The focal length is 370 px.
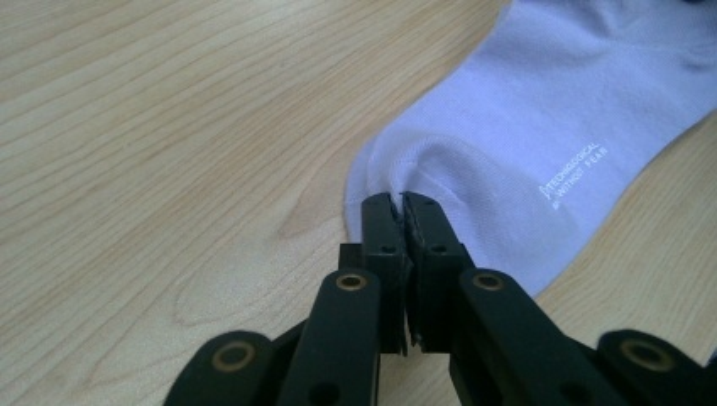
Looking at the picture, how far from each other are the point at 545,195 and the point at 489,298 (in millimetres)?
76

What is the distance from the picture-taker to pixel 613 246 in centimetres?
13.7

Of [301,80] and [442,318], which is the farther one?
[301,80]

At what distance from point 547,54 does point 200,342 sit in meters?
0.175

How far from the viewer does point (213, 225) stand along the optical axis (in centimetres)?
12.7

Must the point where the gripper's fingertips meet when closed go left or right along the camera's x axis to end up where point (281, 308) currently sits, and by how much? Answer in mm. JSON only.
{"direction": "left", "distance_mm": 35}

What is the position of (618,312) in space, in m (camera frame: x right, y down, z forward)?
(0.092, 0.039, 0.128)

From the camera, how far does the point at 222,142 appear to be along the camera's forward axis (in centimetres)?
13.9

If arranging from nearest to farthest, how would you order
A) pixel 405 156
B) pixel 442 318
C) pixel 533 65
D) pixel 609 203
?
pixel 442 318 → pixel 405 156 → pixel 609 203 → pixel 533 65

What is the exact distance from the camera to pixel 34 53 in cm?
14.7

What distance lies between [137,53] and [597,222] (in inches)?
7.62

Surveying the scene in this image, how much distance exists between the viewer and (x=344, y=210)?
0.131m

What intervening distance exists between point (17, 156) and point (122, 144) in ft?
0.114

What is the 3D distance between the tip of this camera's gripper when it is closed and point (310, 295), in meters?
0.036

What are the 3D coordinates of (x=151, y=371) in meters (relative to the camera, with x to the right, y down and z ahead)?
(-0.061, 0.050, 0.108)

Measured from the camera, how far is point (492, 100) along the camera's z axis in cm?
15.1

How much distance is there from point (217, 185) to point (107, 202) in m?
0.037

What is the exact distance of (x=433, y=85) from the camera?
158 millimetres

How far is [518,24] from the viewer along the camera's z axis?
15.8 cm

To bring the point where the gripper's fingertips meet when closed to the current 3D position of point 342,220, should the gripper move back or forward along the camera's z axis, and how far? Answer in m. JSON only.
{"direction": "forward", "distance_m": 0.018}

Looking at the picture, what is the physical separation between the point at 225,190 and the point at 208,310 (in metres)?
0.042

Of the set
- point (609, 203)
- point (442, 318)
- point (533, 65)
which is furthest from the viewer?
point (533, 65)

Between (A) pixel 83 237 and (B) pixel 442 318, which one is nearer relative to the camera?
(B) pixel 442 318

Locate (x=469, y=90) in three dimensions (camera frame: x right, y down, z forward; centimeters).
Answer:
(4.7, -4.7, 15.3)

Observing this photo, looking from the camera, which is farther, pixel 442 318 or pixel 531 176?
pixel 531 176

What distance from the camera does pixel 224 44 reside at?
15.7 cm

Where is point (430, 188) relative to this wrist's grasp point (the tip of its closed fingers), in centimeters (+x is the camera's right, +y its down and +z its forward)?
(1.3, -1.1, 0.6)
